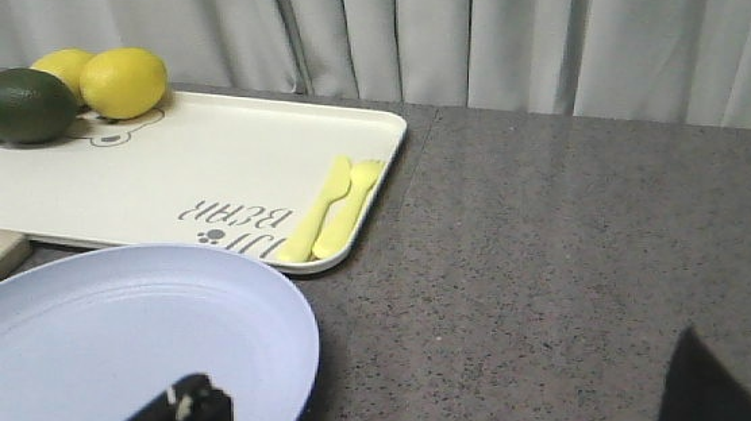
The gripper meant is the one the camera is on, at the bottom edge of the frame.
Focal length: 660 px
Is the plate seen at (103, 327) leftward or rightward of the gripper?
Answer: Looks like left.
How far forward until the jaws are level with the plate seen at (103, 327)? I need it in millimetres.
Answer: Approximately 271 millimetres.
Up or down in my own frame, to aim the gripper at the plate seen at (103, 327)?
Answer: Move down.
